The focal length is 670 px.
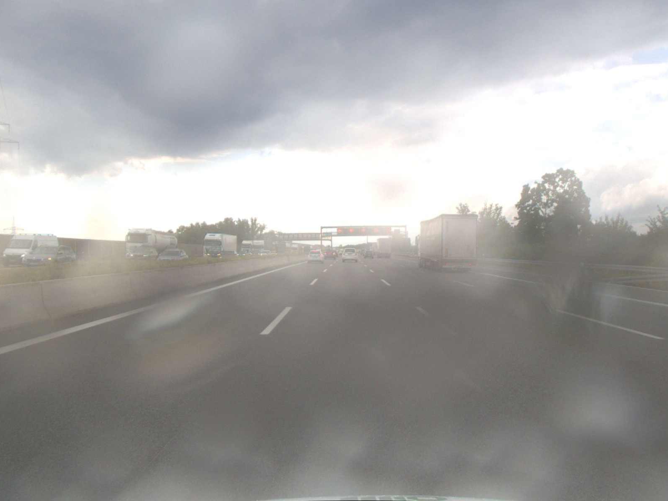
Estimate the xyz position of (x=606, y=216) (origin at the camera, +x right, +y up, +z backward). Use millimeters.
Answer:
(21715, 2574, -52986)

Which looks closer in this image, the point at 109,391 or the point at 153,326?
the point at 109,391

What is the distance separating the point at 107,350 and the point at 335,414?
209 inches

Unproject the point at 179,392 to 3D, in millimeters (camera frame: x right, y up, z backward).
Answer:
(-1656, -1458, -7324)

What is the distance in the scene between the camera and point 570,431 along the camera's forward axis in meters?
5.70

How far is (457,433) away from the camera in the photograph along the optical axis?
5.64 meters

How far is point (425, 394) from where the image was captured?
7.08 metres

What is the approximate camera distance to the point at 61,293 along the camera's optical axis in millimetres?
15526

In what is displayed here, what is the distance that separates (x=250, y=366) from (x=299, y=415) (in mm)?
2760

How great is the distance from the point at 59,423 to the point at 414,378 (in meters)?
3.95

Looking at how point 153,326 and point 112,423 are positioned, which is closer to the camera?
point 112,423

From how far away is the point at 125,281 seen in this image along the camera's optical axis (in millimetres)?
19931

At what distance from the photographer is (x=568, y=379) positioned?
7.99 m

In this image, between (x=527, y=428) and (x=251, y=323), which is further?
(x=251, y=323)

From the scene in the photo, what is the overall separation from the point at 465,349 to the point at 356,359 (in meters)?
1.95

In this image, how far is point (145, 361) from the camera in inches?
364

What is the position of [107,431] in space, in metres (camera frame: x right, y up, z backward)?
(-1.93, -1.47, -5.84)

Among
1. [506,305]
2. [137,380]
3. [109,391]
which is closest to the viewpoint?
[109,391]

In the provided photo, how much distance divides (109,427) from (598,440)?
13.6 feet

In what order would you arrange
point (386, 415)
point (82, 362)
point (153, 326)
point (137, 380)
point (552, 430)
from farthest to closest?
point (153, 326)
point (82, 362)
point (137, 380)
point (386, 415)
point (552, 430)

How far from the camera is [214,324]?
13955 mm

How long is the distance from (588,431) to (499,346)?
486cm

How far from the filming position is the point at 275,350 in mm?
10247
